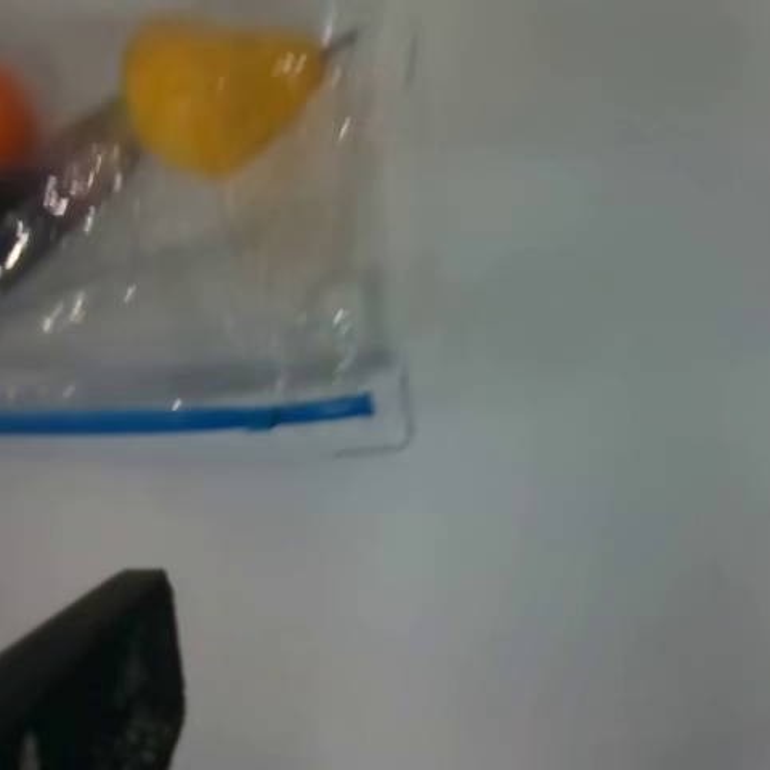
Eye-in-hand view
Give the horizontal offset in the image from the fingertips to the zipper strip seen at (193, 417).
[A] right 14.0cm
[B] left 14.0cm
B
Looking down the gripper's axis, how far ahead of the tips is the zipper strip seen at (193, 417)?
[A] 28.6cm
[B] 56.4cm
A
